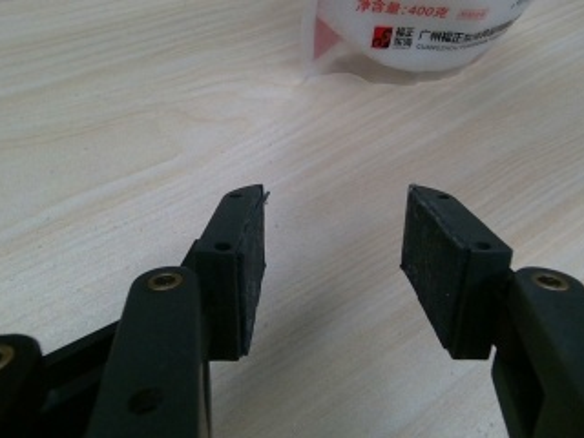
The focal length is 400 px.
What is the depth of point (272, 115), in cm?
17.4
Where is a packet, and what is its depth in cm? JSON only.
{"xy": [373, 39], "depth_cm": 16.8}
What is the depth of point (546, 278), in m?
0.074
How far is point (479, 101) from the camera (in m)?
0.193
